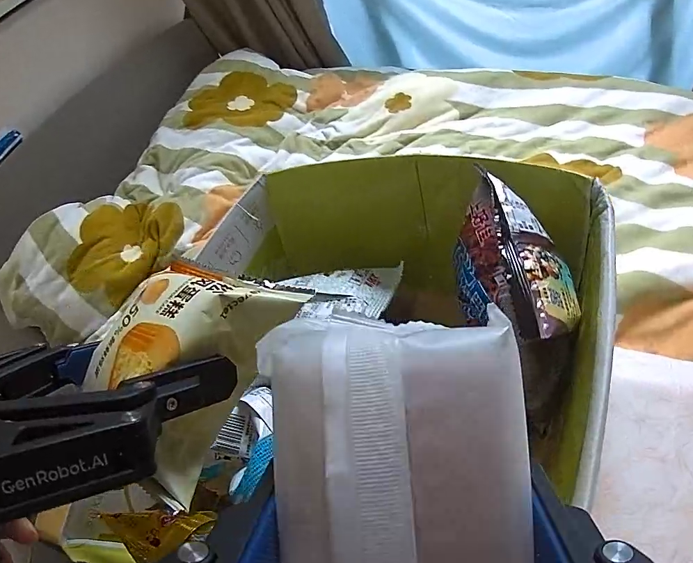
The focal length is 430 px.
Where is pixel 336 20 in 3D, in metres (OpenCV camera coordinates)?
(-0.061, -0.898, 1.269)

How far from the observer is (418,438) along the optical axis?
8.6cm

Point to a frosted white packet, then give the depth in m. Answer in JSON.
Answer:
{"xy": [401, 484], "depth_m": 0.082}

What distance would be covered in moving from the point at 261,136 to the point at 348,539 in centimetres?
101.1

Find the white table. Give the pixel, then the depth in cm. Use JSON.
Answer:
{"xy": [679, 442], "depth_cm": 19.9}

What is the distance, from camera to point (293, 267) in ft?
1.20

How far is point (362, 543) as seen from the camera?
78 mm

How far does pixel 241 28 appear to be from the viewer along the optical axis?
4.051 feet

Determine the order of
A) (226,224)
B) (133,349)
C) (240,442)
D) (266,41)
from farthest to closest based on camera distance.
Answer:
(266,41)
(226,224)
(240,442)
(133,349)

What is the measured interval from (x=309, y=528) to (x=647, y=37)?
142.1 cm

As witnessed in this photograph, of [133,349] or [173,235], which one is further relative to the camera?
[173,235]

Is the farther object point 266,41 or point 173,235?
point 266,41

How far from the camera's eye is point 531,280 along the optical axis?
18.2cm

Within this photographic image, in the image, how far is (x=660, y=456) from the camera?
199 mm

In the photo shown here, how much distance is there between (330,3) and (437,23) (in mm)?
363

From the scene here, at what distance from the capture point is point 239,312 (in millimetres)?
176

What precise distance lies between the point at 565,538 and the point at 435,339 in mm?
53

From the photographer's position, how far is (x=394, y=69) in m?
1.10

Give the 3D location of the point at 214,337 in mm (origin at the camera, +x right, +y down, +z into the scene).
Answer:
(-56, 22, 173)
